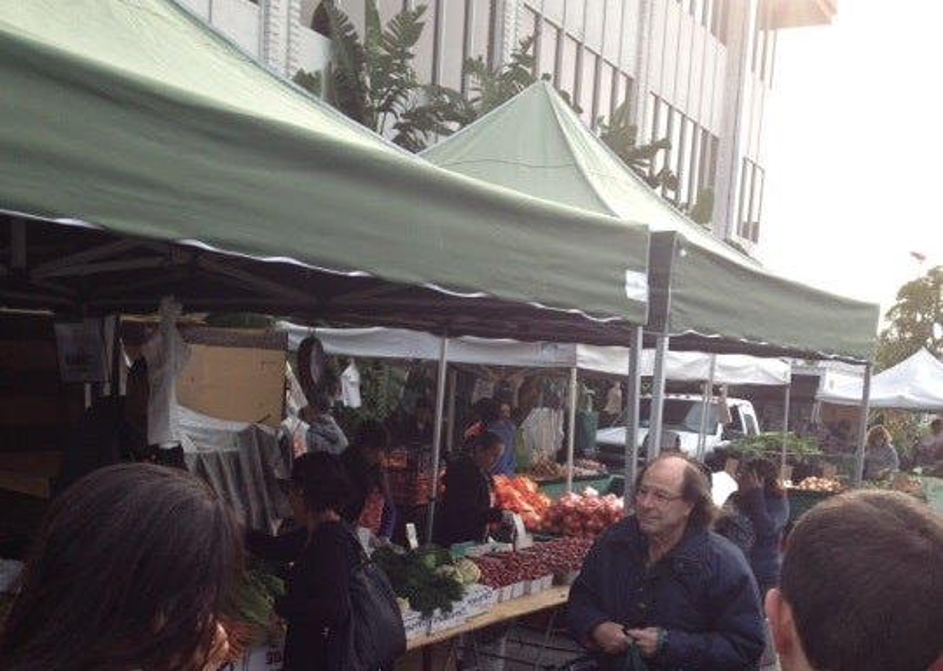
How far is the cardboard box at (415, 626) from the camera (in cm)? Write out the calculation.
Edge pixels: (414, 610), (414, 640)
True size ≈ 14.4 cm
Size in pixels = 640 − 610 = 30 px
Focal length ≈ 900 px
Depth = focal length × true size ÷ size in pixels = 900 × 14.4 ÷ 30 = 432.0 cm
